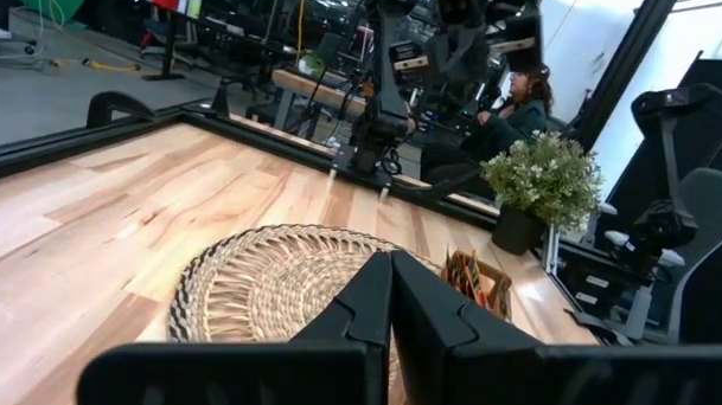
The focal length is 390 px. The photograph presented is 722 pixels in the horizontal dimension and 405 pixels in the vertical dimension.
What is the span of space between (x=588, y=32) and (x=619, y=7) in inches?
11.30

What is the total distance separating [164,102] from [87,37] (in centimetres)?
214.6

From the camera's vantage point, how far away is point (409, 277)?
86 millimetres

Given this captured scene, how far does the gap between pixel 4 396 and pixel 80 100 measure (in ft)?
11.37

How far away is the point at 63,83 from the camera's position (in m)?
3.09

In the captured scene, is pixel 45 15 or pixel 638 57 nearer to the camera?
pixel 638 57

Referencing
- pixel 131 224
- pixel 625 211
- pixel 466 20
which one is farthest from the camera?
pixel 625 211

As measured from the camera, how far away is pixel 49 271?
0.986 feet

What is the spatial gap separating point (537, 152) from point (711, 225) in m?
1.55

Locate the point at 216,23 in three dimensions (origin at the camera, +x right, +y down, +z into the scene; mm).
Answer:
(-1616, -2005, 4246)

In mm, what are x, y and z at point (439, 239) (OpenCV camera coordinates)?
(132, 63, 649)

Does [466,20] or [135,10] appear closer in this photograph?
[466,20]

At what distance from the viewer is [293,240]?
1.542 feet

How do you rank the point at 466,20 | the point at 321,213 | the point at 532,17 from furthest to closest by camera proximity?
the point at 321,213
the point at 466,20
the point at 532,17

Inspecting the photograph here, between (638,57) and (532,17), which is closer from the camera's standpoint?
(532,17)

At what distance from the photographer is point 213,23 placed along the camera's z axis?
13.942 ft

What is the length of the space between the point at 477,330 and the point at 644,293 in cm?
103.7

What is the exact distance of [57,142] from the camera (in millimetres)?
469

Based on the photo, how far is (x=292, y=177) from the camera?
68.2 centimetres

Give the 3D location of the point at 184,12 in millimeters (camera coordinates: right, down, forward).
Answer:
(-1932, -2079, 4145)

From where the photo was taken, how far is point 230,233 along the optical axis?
1.462 feet

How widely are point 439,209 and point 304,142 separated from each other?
35.3 cm

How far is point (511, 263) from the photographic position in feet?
2.19
